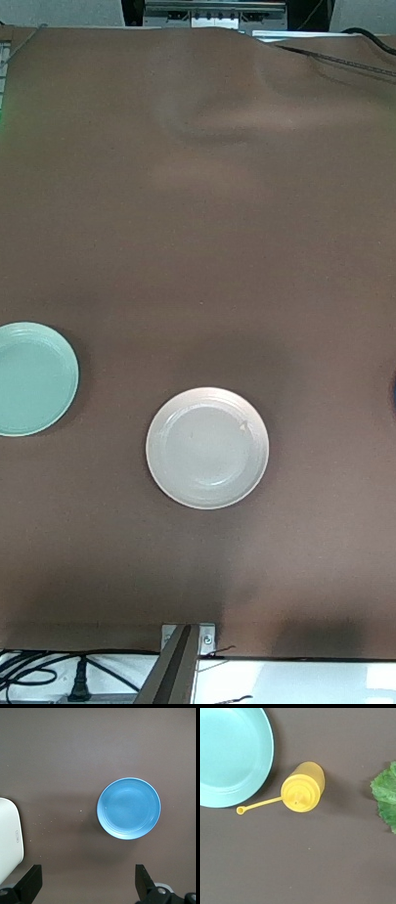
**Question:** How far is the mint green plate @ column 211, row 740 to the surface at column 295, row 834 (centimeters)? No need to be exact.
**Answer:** Looks like 20 centimetres.

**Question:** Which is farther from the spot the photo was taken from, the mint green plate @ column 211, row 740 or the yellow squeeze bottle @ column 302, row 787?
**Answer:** The mint green plate is farther.

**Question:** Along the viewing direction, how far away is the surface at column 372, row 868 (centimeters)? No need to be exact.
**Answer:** Estimated at 57 centimetres.

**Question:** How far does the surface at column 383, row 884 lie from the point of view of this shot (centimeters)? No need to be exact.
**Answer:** 57 centimetres.

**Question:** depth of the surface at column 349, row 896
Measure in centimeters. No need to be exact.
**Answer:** It's about 59 centimetres away.

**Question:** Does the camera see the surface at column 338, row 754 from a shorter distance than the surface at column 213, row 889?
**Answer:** yes

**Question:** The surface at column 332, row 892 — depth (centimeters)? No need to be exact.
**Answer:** Somewhere near 59 centimetres.

